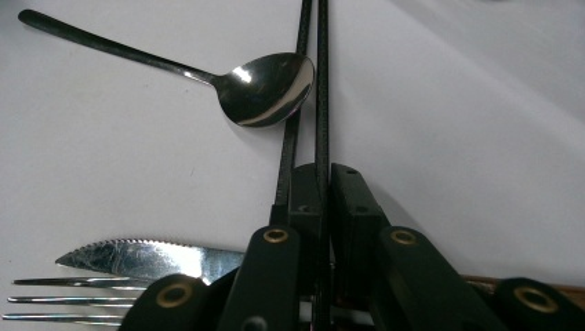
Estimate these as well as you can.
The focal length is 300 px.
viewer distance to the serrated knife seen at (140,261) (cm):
11
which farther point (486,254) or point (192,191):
point (192,191)
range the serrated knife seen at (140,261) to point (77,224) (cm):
4
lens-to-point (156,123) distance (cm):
14
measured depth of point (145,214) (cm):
12
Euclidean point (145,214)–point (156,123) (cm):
4
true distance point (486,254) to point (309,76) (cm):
9
